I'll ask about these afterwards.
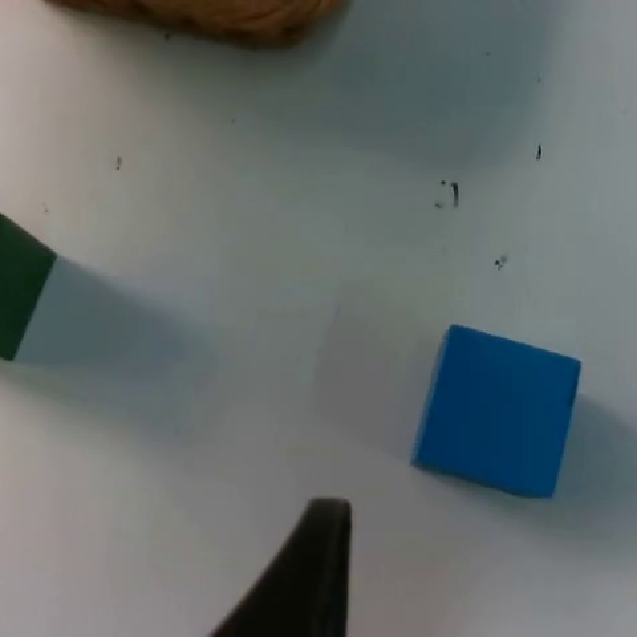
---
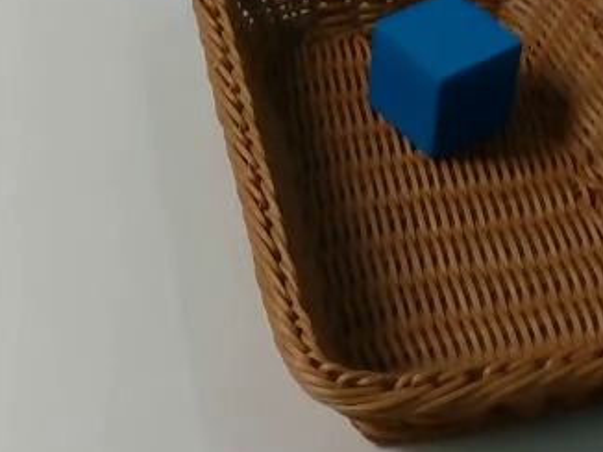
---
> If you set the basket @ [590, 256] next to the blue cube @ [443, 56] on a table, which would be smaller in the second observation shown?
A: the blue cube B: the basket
A
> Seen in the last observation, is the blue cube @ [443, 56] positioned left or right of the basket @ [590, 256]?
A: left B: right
A
